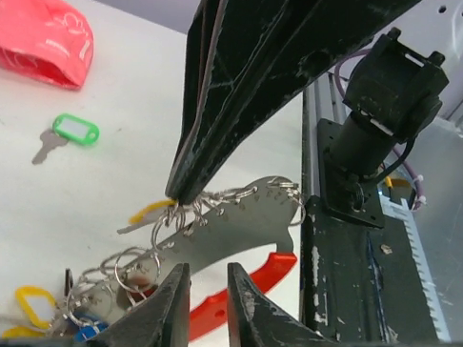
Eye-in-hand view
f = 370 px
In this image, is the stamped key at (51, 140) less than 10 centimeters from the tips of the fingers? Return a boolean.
false
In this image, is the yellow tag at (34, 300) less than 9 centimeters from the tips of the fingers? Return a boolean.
false
